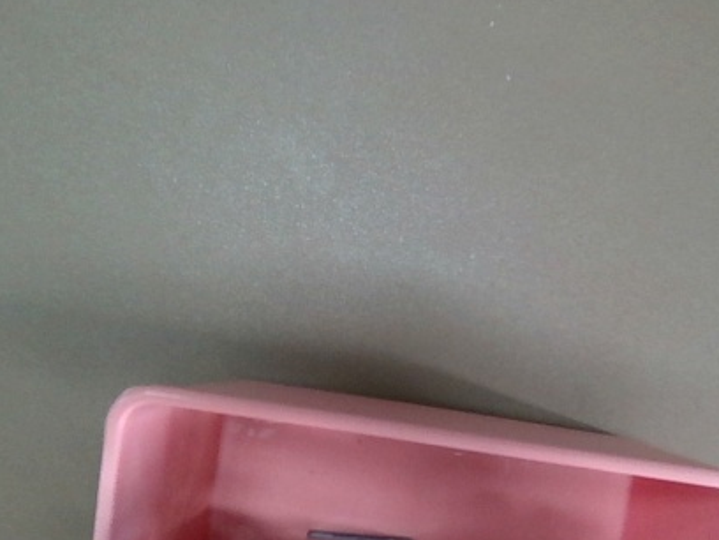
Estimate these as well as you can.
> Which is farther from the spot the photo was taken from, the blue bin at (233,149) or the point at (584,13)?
I don't see any blue bin in this image.
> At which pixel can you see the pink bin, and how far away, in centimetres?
(437,433), 13.7 cm
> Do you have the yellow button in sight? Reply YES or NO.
NO
